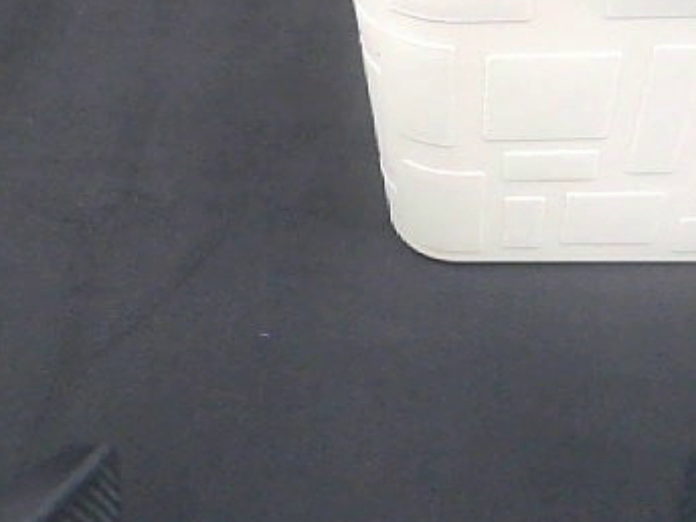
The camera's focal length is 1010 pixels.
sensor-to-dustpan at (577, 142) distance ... Not visible.
